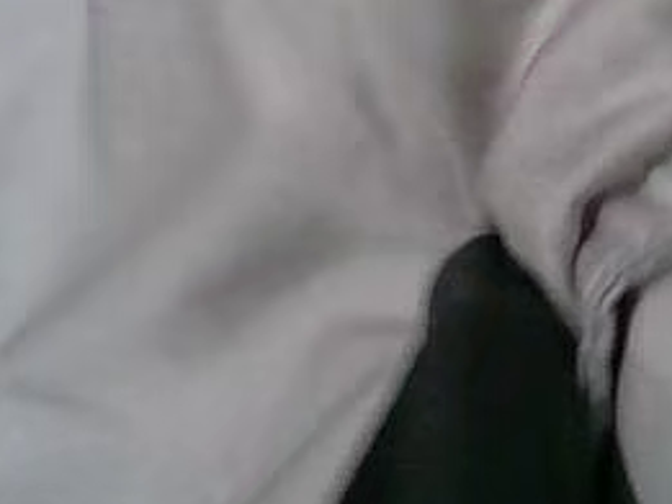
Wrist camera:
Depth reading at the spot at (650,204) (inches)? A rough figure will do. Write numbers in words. three inches
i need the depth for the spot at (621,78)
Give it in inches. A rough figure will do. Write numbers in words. three inches
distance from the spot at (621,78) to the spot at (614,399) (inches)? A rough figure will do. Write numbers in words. one inch
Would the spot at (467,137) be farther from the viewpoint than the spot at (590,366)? yes
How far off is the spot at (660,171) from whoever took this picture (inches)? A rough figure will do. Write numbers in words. three inches
